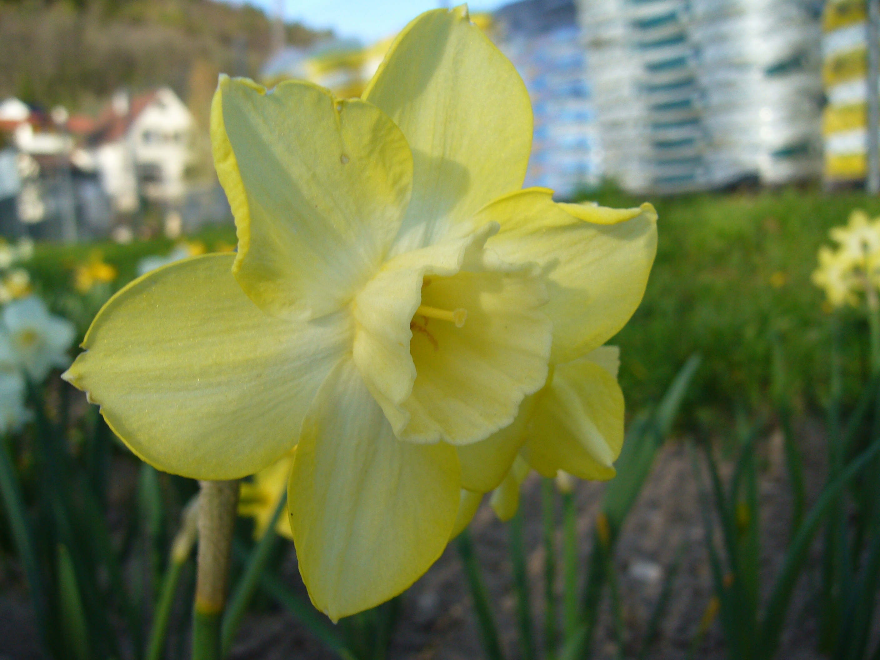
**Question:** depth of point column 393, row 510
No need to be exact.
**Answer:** 147mm.

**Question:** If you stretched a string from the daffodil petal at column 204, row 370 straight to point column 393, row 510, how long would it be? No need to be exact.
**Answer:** 39mm.

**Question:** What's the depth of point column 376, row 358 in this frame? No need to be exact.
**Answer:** 145mm.

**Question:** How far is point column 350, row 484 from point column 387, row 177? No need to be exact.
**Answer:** 52mm.

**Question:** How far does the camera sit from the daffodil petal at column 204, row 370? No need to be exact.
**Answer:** 142mm.

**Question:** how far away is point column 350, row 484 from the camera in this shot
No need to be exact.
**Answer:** 148mm.

